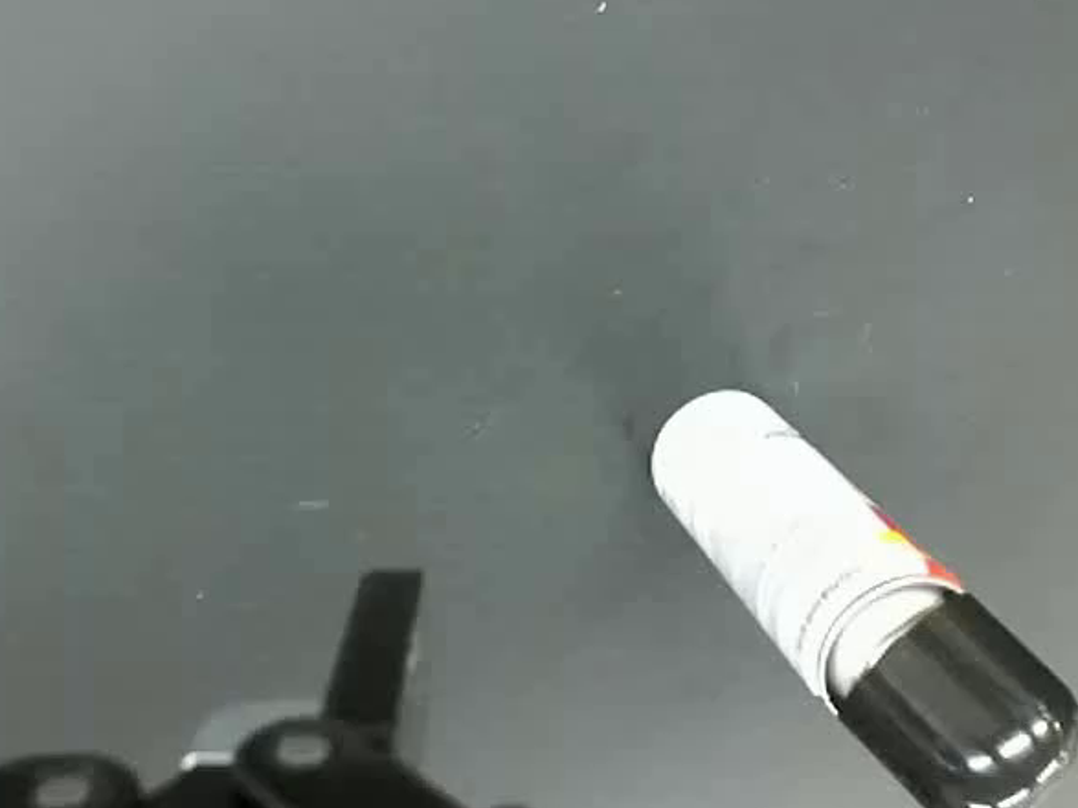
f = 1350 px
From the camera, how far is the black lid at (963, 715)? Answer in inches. 14.2in.
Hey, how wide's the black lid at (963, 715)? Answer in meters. 0.054m.
